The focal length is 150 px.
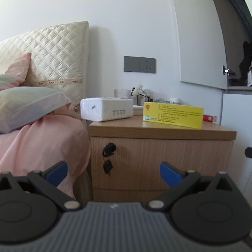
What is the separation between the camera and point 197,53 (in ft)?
2.22

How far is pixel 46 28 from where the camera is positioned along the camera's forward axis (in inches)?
21.03

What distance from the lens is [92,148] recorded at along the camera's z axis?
1.046 ft

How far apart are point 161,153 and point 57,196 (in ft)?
0.95

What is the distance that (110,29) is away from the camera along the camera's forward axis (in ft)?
2.15

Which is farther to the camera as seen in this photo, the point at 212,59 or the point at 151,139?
the point at 212,59

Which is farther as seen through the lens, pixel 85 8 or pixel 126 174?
pixel 85 8

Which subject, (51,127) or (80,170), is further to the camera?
(80,170)

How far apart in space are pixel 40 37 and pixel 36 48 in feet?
0.22

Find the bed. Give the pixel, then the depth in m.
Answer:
(19, 147), 0.206 m

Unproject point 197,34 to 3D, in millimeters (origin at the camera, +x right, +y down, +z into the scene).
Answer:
(435, -546, 649)

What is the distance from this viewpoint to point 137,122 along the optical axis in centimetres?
36.6

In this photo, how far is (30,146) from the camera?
0.771 ft

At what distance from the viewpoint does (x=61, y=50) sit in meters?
0.55

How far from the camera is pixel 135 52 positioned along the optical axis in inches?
27.27

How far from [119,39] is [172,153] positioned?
0.65 metres

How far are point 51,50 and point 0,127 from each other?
0.47 meters

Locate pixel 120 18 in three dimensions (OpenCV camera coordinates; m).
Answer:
(-0.019, -0.606, 0.642)
